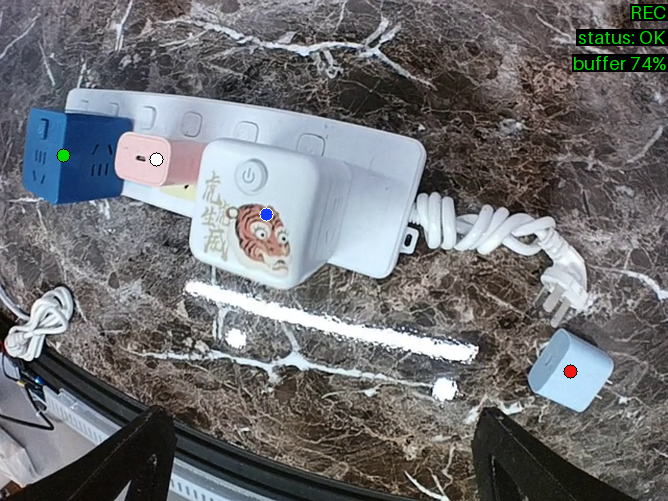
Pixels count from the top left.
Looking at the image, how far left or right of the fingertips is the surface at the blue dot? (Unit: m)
Left by 0.024 m
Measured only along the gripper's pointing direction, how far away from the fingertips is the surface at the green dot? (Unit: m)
Approx. 0.119 m
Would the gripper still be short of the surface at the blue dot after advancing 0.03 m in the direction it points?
Yes
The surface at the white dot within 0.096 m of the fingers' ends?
No
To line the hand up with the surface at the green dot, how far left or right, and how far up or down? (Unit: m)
Left by 0.161 m; up by 0.066 m
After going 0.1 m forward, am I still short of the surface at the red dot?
No
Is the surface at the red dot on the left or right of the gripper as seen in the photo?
Right
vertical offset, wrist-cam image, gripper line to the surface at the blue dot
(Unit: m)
Up by 0.040 m
